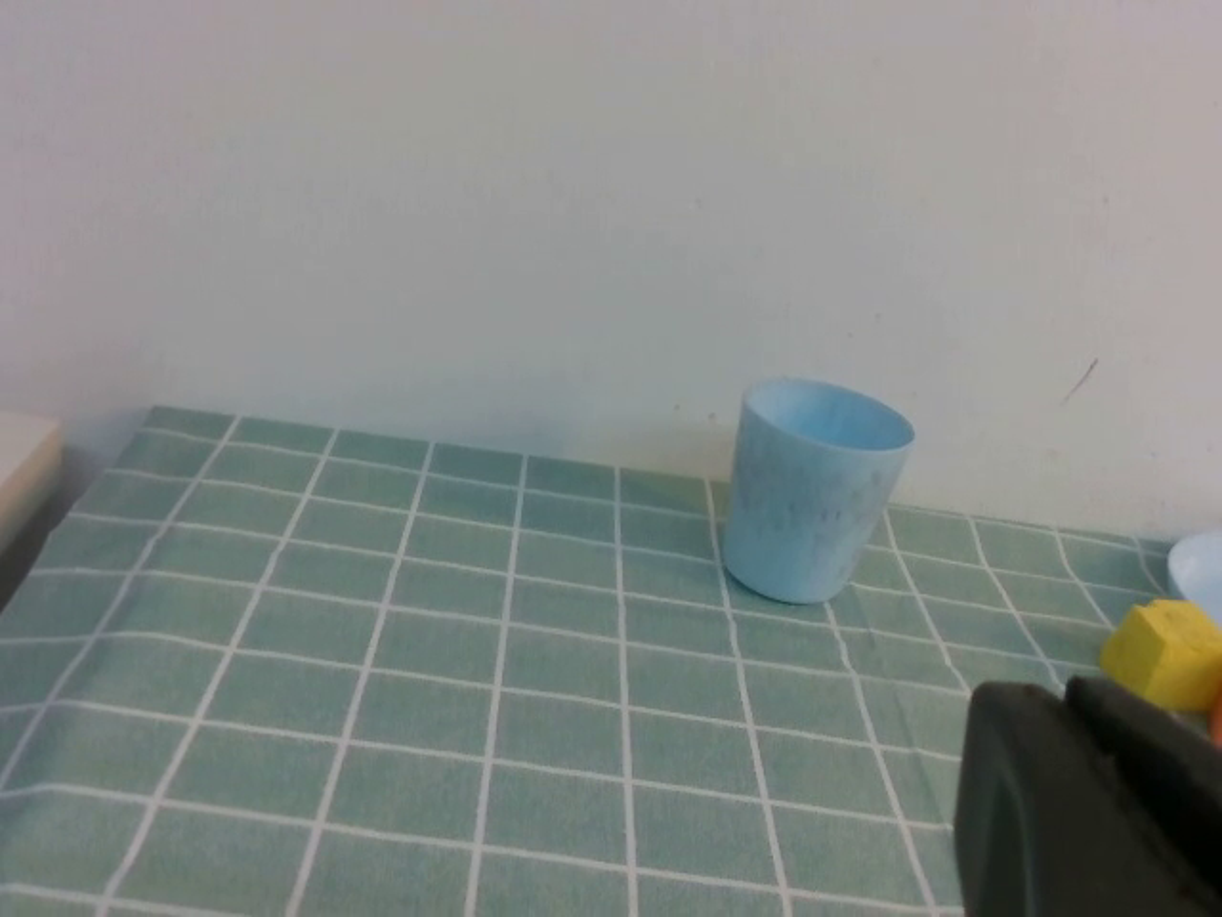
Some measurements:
how wide would u say the cup seen at column 821, row 449 is
A. 2.0 cm
B. 3.7 cm
C. 6.7 cm

C.

How far away does the cup seen at column 821, row 449 sit from the point where this was shot?
A. 48.5 cm
B. 12.5 cm
C. 24.6 cm

A.

